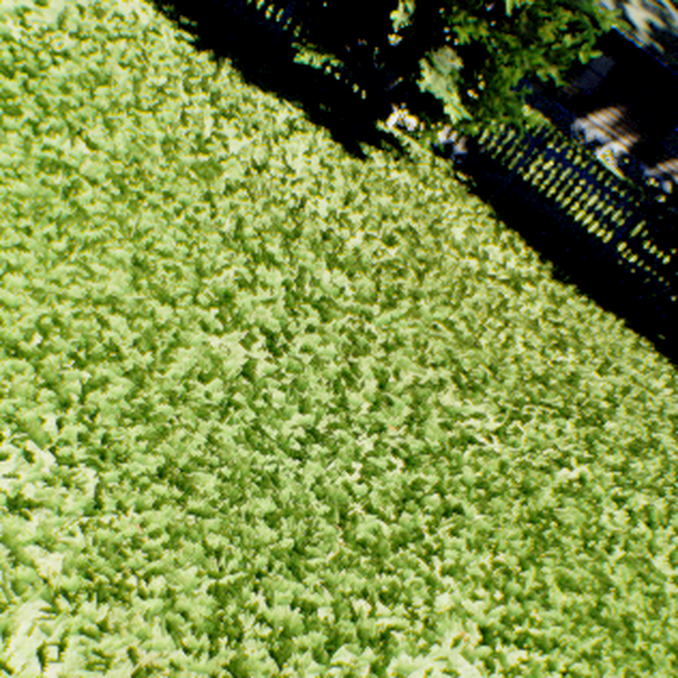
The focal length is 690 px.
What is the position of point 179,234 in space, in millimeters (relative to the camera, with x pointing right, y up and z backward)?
(-1246, 760, -5406)

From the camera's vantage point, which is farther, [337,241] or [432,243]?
[432,243]

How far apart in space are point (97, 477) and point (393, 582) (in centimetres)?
167

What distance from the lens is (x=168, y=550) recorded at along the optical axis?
2.91 meters

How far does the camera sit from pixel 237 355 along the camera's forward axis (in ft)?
15.2

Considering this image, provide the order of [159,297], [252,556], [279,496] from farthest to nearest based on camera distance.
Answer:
[159,297], [279,496], [252,556]

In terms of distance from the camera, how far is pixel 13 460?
2962mm

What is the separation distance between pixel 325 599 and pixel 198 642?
0.76 metres

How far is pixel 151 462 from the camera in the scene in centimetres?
335

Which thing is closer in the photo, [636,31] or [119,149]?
[119,149]

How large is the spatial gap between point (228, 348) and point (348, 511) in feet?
4.49

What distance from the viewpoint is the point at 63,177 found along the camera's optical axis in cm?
523

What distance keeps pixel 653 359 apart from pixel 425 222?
4.17 m

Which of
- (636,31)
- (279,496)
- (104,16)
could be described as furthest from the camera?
(636,31)

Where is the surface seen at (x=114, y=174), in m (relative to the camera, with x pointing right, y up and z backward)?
(-1.80, 1.26, -5.64)

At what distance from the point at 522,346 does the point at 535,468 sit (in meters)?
2.51

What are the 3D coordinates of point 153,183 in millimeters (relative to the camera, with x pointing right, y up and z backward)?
(-1552, 1236, -5864)

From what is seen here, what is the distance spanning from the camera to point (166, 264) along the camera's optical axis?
501 centimetres

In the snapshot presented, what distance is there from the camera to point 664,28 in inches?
1338

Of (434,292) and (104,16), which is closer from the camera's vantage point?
(434,292)

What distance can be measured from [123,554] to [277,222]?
4.43 meters

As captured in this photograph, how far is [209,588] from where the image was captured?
295 centimetres

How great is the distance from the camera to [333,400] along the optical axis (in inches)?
187
